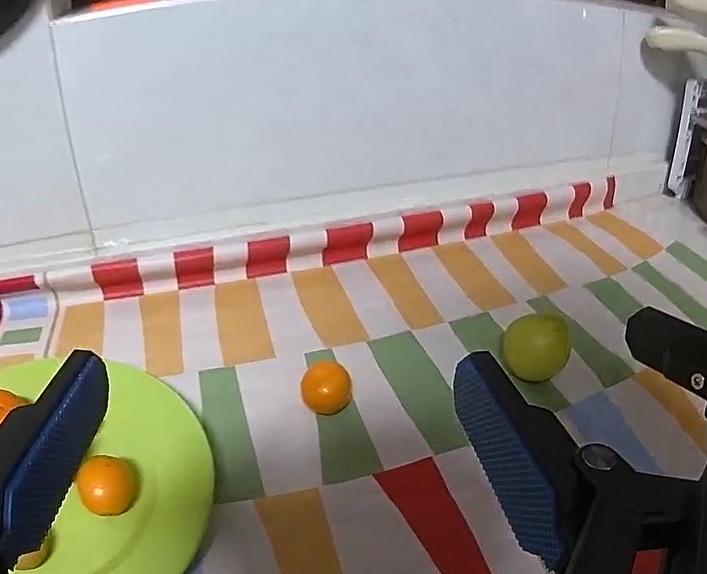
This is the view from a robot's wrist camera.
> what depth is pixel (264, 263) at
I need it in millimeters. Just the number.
441
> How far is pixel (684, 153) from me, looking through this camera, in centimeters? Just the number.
55.2
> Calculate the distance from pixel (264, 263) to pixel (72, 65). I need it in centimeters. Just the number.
24.0
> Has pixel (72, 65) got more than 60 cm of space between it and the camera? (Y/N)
N
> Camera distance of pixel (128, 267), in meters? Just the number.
0.394
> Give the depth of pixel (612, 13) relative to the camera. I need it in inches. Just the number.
17.5
